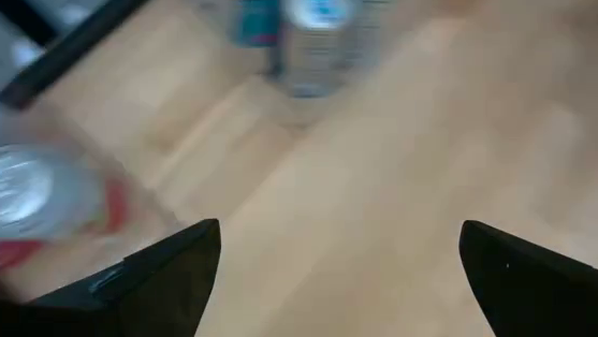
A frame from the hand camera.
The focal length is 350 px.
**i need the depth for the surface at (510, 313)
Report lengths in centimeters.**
approx. 8.1 centimeters

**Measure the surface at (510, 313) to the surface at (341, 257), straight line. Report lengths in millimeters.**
approx. 280 millimeters

